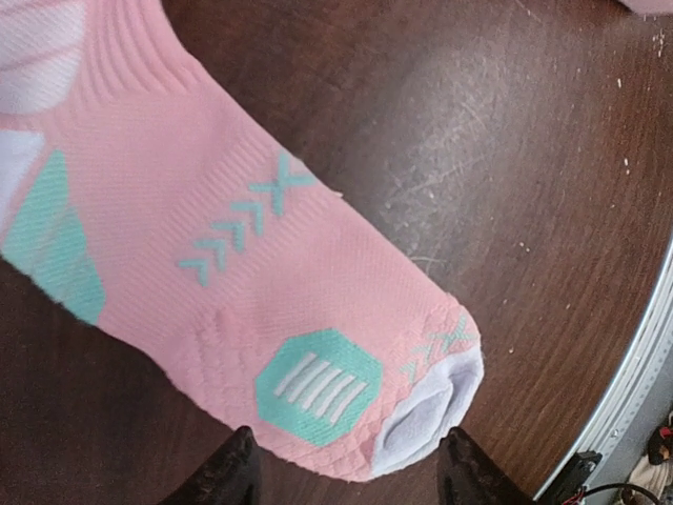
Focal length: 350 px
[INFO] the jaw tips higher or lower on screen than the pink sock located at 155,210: Lower.
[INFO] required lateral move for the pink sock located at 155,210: Left.
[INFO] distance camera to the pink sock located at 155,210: 0.096 m.
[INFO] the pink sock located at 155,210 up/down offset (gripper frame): 0.061 m up.
